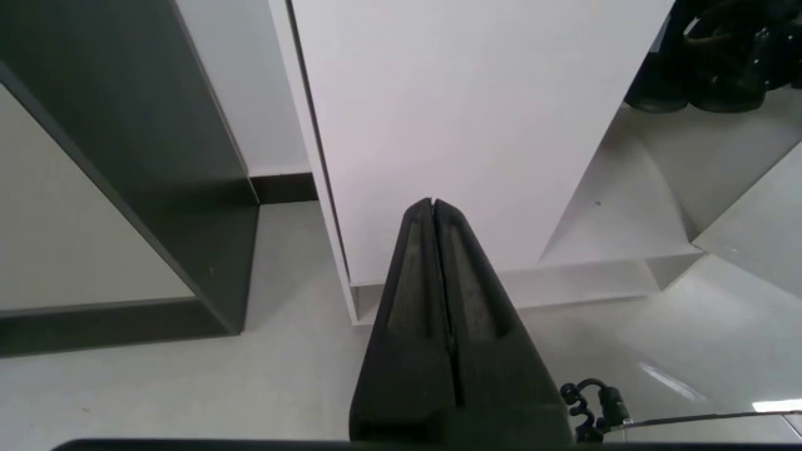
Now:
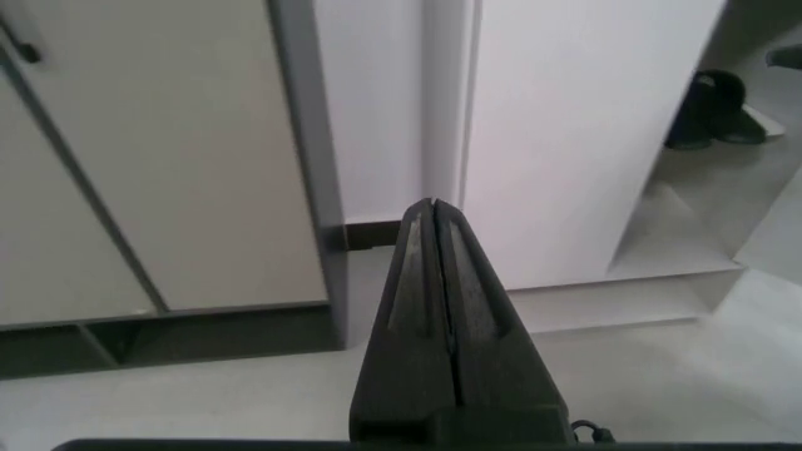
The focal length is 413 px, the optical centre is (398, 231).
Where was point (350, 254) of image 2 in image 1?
[261, 210]
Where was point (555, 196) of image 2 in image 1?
[463, 186]
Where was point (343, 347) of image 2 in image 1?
[239, 331]
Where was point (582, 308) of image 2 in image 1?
[516, 285]
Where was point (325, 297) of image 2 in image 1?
[191, 293]
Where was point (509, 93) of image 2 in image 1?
[367, 55]
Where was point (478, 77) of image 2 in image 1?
[309, 31]
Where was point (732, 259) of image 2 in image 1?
[691, 243]
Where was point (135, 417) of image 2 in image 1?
out of view
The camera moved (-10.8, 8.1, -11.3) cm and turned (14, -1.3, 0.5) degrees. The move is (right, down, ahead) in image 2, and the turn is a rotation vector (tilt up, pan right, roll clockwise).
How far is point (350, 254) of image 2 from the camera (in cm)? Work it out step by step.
In image 1: (261, 210)
Lens distortion: small
Without the rotation = (261, 210) rotated by (-14, 1.3, -0.5) degrees = (269, 313)
Shift in x = 269 - 350 = -81 px
Pixels from centre = 269 - 398 = -129 px
Depth = (focal length * move right - pixels from centre * move ahead) / shift = (413 * (-10.8) - (-129) * (-11.3)) / (-81) = (-4460.4 - 1457.7) / (-81) = -5918.1 / (-81) = 73.1 cm
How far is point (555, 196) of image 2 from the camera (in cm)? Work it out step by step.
In image 1: (463, 186)
Lens distortion: small
Without the rotation = (463, 186) rotated by (-14, 1.3, -0.5) degrees = (473, 287)
Shift in y = 287 - 196 = 91 px
Pixels from centre = 287 - 231 = 56 px
Depth = (focal length * move down - pixels from centre * move ahead) / shift = (413 * 8.1 - 56 * (-11.3)) / 91 = (3345.3 - (-632.8)) / 91 = 3978.1 / 91 = 43.7 cm
